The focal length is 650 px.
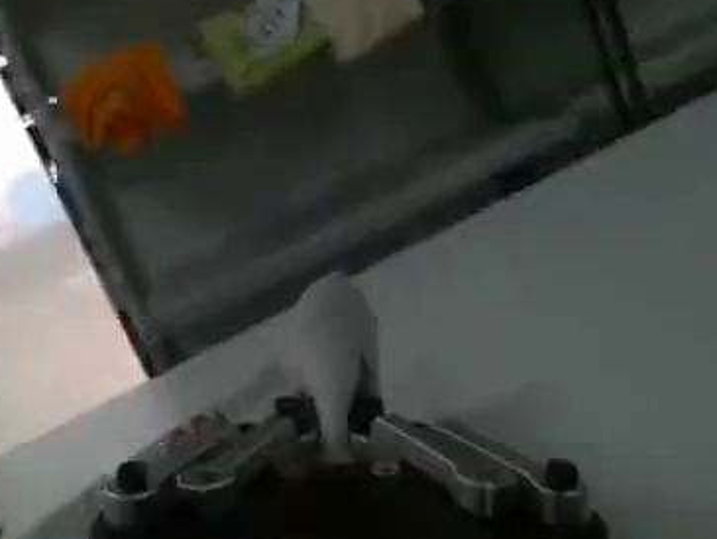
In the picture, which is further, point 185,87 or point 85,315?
point 85,315

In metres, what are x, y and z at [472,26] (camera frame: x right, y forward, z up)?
(0.255, 1.492, 0.553)

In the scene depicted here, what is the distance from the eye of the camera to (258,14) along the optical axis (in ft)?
3.567

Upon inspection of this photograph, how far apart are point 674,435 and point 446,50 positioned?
4.783ft

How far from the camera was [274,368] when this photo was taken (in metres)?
0.488

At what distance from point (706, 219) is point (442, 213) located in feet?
3.803

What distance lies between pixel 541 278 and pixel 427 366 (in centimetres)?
11.4

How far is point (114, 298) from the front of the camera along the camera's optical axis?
96.8cm

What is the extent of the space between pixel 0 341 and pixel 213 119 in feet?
2.603

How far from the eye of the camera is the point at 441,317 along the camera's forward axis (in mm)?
460

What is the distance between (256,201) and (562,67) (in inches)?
27.74

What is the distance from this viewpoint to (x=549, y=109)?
1396 mm

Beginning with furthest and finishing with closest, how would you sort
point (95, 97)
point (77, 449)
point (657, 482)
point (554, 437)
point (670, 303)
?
point (95, 97)
point (77, 449)
point (670, 303)
point (554, 437)
point (657, 482)

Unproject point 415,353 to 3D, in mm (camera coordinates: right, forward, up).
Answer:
(35, 422, -53)

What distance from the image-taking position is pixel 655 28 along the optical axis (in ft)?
5.819

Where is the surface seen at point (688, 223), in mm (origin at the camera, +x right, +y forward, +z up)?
(214, 448, 31)

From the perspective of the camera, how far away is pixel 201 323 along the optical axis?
144.2cm

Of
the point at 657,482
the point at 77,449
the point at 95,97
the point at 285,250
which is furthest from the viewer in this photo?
the point at 285,250

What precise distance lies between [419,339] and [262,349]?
158 millimetres

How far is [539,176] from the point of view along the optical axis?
1.543 meters

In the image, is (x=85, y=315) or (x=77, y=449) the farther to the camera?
(x=85, y=315)

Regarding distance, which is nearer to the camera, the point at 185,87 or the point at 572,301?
the point at 572,301

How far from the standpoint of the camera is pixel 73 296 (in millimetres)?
1593
